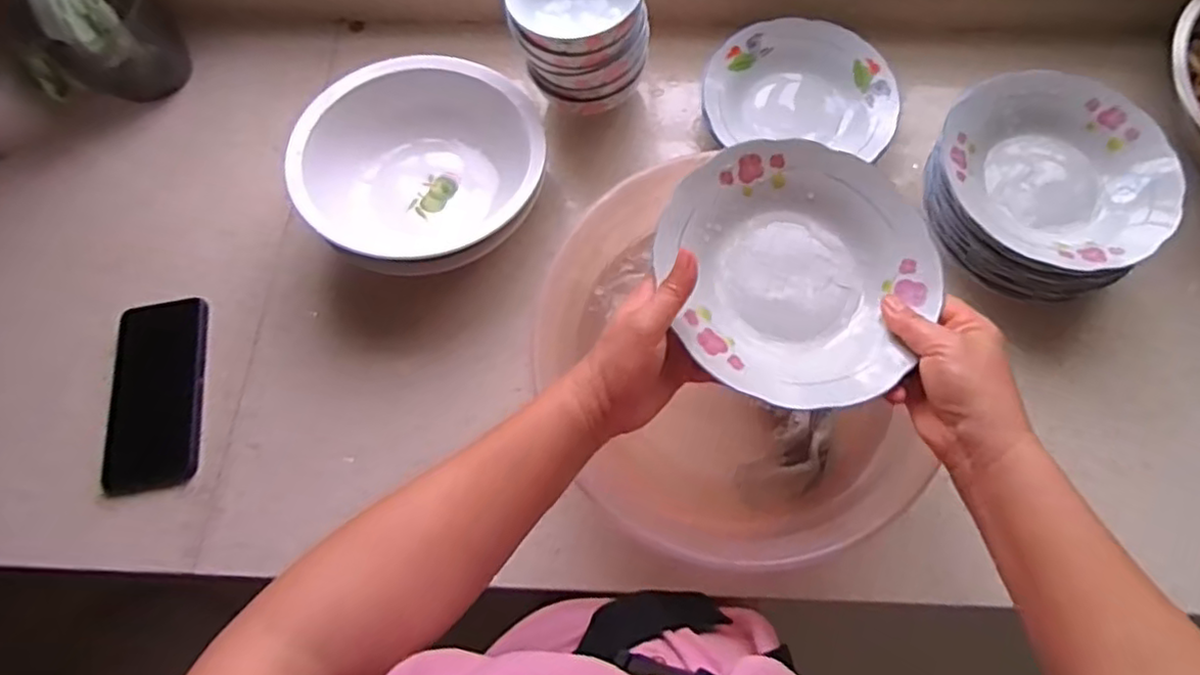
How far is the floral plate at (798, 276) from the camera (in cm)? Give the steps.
Endpoints: (653, 274), (943, 274)
Physical size ≈ 20.5 cm
Size in pixels = 943 - 653 = 290 px
Focal length ≈ 650 px
Depth = focal length × physical size / size in pixels = 650 × 20.5 / 290 = 45.9 cm
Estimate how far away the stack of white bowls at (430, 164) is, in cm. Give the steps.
Endpoints: (283, 164), (546, 164)
Physical size ≈ 25.7 cm
Size in pixels = 546 - 283 = 263 px
Depth = focal length × physical size / size in pixels = 650 × 25.7 / 263 = 63.5 cm
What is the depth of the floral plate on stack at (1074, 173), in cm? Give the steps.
Endpoints: (942, 172), (1185, 173)
Physical size ≈ 21.4 cm
Size in pixels = √((1185 - 942)² + (173 - 172)²) = 243 px
Depth = focal length × physical size / size in pixels = 650 × 21.4 / 243 = 57.2 cm
